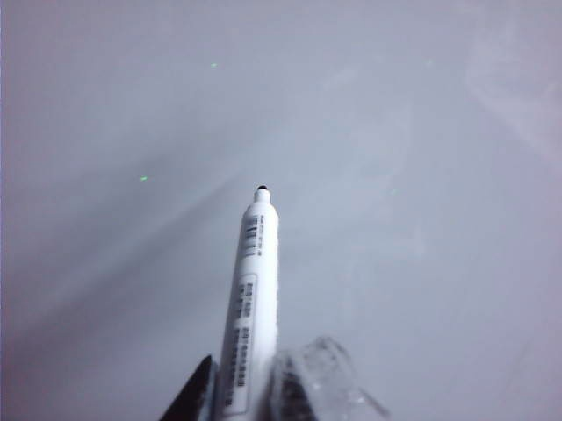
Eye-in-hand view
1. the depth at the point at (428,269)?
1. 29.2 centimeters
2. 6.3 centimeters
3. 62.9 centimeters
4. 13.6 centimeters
1. 29.2 centimeters
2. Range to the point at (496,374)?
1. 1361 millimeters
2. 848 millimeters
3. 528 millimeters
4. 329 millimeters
4. 329 millimeters
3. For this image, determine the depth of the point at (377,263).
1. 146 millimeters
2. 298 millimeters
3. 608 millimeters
2. 298 millimeters
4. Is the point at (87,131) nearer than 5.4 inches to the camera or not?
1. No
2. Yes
1. No
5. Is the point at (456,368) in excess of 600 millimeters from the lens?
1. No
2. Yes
1. No
